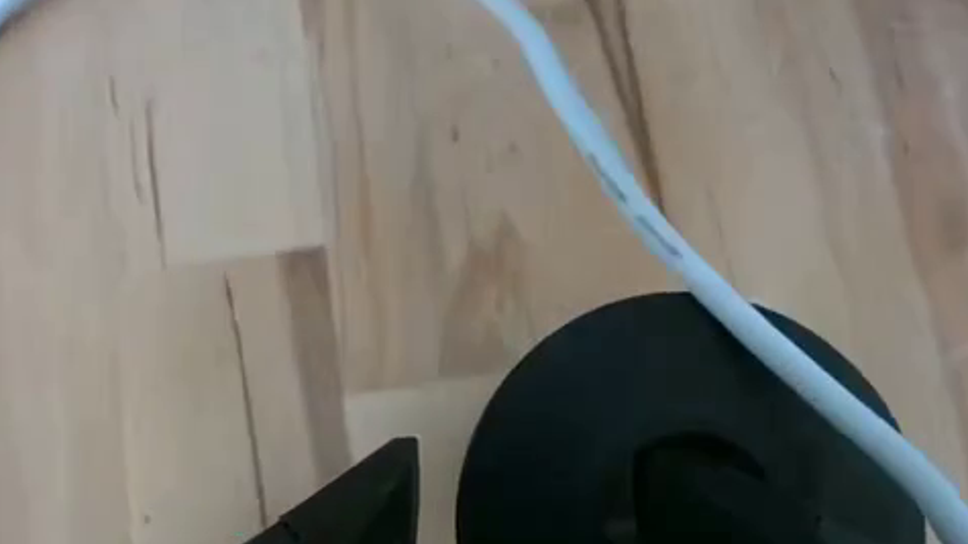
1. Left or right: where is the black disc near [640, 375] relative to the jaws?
Right.
